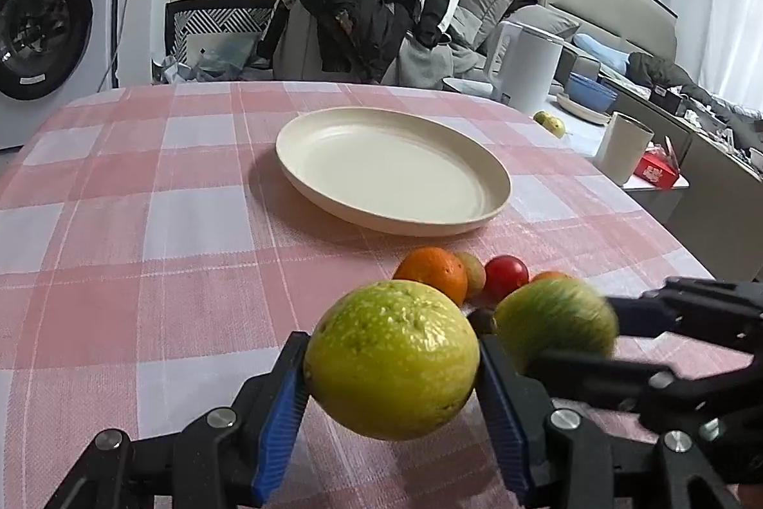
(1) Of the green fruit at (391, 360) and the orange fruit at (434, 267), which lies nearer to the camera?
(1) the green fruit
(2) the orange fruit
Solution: 1
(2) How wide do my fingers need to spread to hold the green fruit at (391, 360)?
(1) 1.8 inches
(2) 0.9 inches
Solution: 1
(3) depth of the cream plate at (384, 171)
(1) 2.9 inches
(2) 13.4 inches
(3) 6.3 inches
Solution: 2
